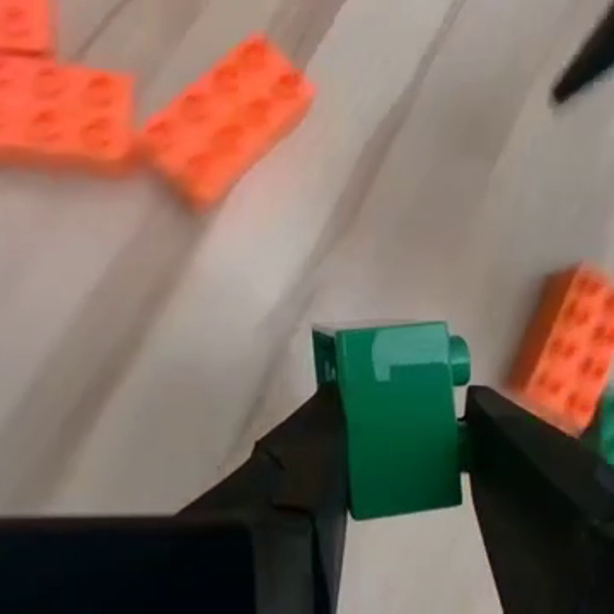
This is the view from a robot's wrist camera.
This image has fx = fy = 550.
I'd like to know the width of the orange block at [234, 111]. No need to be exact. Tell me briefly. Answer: Probably around 3cm.
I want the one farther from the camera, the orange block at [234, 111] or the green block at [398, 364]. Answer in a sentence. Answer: The orange block is further away.
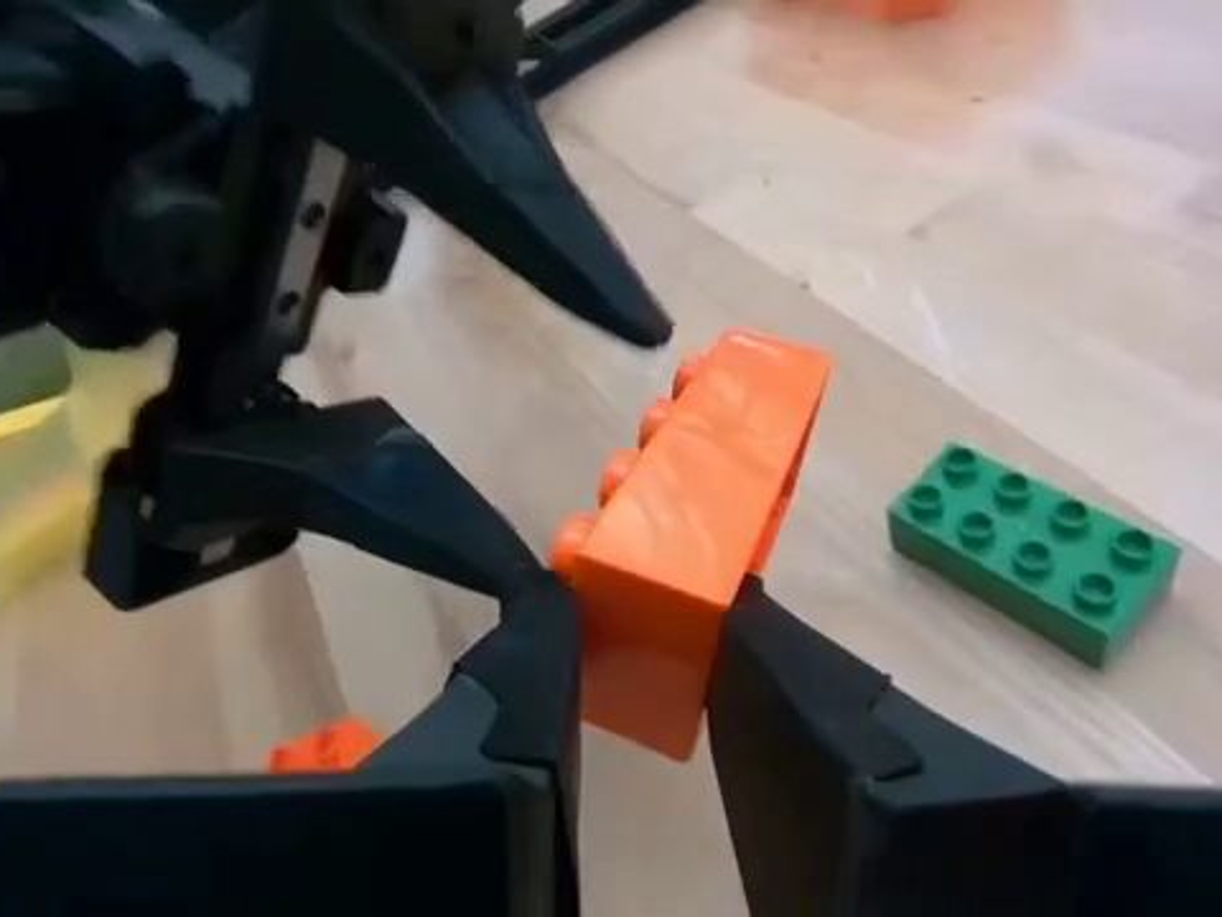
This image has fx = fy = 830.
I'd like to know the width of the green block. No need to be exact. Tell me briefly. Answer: Probably around 4cm.
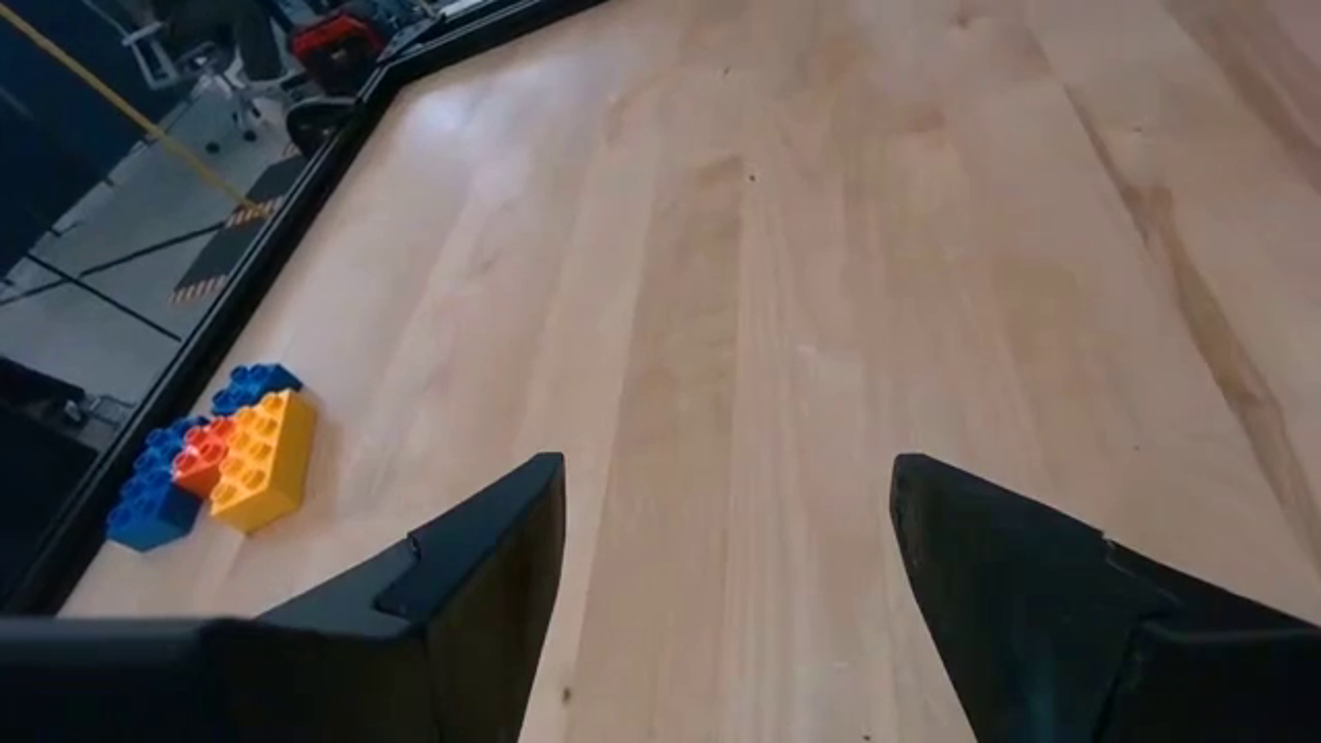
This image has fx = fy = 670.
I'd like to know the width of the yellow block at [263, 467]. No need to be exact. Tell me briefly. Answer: Probably around 4cm.
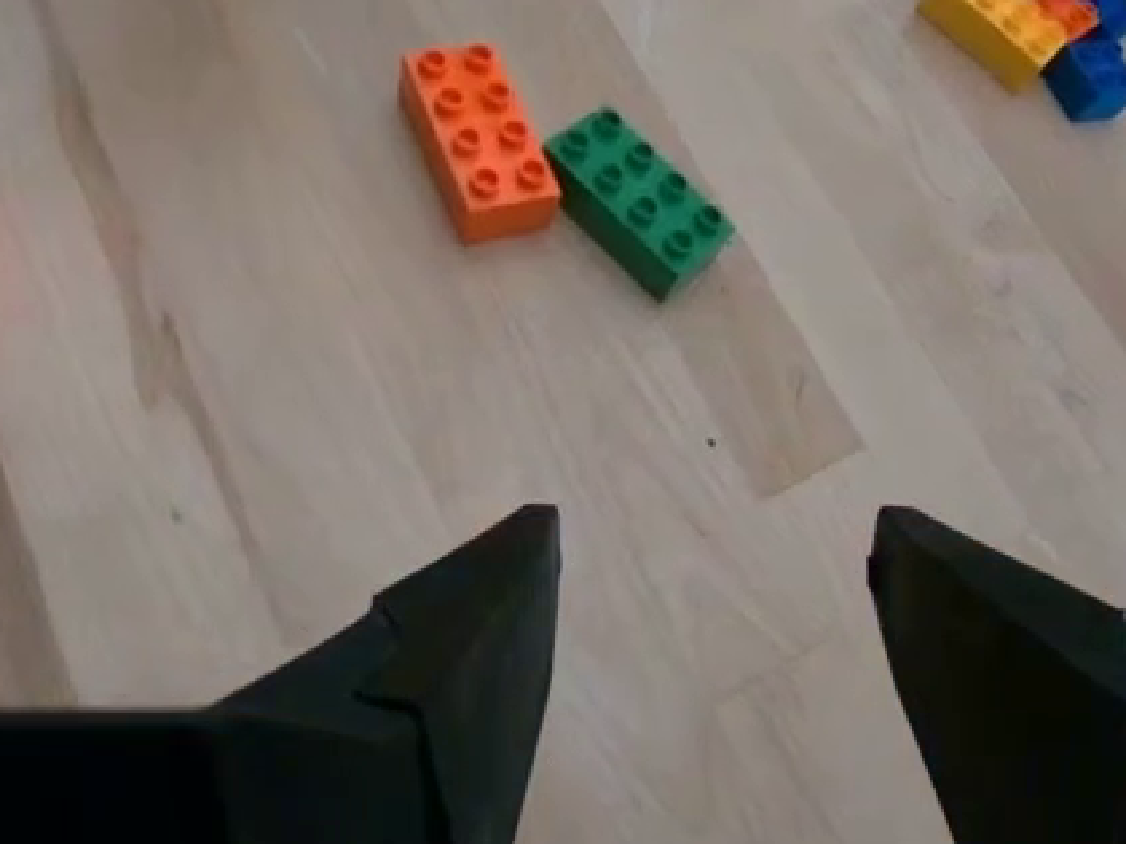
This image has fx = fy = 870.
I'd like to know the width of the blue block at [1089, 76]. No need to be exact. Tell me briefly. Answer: Probably around 4cm.
